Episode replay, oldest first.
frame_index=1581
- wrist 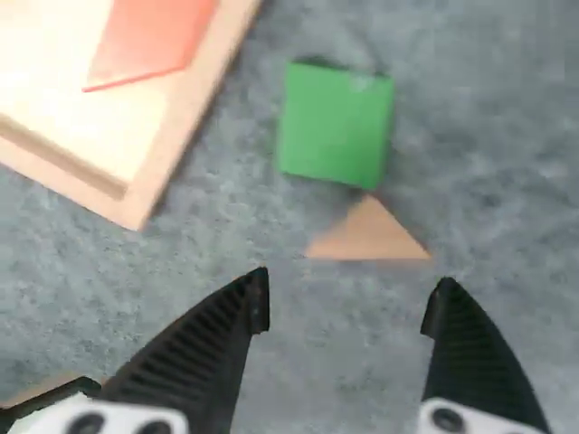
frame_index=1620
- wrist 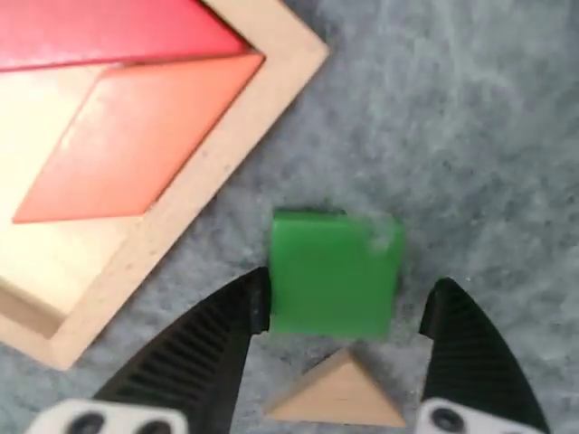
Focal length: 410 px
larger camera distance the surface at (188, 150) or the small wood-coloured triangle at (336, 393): small wood-coloured triangle at (336, 393)
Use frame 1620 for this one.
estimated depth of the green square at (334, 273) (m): 0.114
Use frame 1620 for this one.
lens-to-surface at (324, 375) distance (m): 0.131
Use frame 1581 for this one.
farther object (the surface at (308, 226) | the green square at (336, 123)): surface at (308, 226)
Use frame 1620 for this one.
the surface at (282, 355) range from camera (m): 0.135
